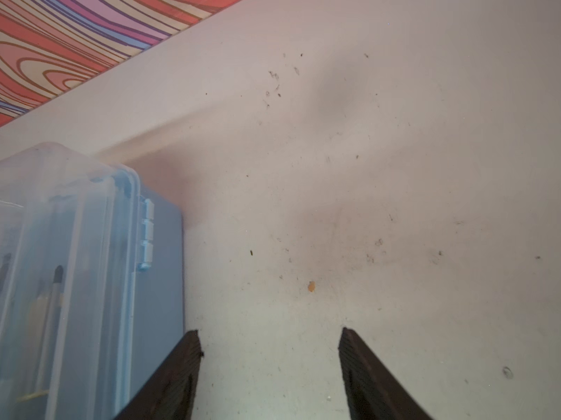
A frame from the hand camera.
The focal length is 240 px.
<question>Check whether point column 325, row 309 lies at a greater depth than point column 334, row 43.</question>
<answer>Nope.</answer>
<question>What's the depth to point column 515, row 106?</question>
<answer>202 millimeters.</answer>
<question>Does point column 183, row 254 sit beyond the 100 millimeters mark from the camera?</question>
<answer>Yep.</answer>
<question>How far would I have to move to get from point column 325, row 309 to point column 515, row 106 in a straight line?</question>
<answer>217 millimeters.</answer>
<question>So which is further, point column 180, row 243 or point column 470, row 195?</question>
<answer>Point column 180, row 243.</answer>
